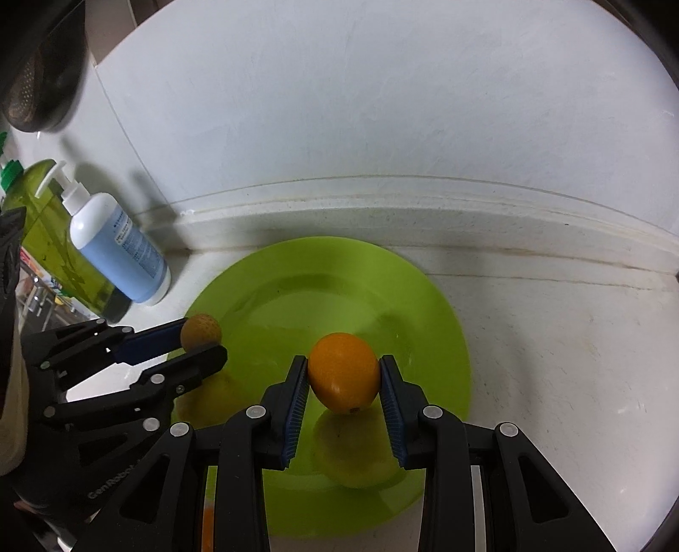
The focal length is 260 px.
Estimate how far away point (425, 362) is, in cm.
15.4
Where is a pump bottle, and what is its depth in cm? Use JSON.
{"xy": [121, 251], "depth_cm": 17.2}
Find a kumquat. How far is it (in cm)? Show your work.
Pixel: (344, 374)
Edge pixels: (307, 373), (380, 373)
Size in pixels = 380 - 307 = 73 px
Real size: about 3.1 cm
Distance from the camera = focal length * real size / size in pixels = 260 * 3.1 / 73 = 11.0 cm
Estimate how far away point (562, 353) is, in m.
0.148
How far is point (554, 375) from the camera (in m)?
0.141
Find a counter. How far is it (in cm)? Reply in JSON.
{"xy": [552, 340], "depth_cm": 15.5}
